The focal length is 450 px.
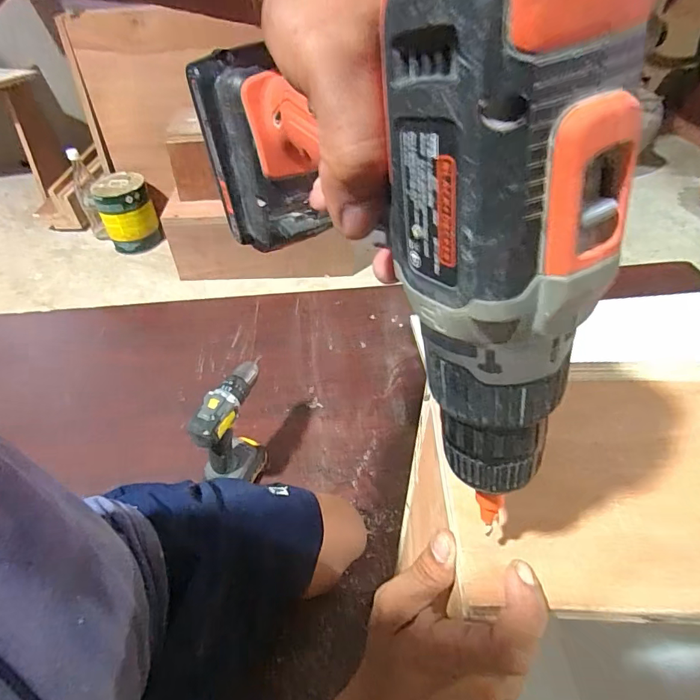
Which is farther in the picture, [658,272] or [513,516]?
[658,272]

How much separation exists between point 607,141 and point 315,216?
175mm

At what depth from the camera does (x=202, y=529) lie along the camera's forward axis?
1.807ft

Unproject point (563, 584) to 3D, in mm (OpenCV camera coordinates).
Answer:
(105, 117, 240)

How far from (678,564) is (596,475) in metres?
0.053

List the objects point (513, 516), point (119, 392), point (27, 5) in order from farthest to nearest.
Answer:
point (27, 5), point (119, 392), point (513, 516)

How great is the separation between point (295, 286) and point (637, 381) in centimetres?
105.9

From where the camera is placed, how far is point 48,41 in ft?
4.924

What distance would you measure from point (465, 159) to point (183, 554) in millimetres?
552

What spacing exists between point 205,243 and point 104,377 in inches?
17.24

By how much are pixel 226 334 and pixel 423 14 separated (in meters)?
1.064

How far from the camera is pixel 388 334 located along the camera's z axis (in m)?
1.106

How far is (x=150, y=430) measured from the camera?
2.981ft

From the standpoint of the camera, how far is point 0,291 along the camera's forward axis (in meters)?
1.251

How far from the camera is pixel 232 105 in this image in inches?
8.64

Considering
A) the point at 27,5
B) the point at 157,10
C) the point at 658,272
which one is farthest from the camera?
the point at 27,5

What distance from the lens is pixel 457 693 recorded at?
0.256 m

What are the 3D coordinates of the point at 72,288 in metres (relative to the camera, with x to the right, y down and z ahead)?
(-0.838, -0.185, 1.263)

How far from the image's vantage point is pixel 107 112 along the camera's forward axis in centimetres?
124.0

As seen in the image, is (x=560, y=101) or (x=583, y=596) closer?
(x=560, y=101)

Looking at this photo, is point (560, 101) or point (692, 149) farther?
point (692, 149)

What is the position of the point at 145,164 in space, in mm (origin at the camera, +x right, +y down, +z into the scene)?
(-653, -590, 1337)

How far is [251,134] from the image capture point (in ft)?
0.725
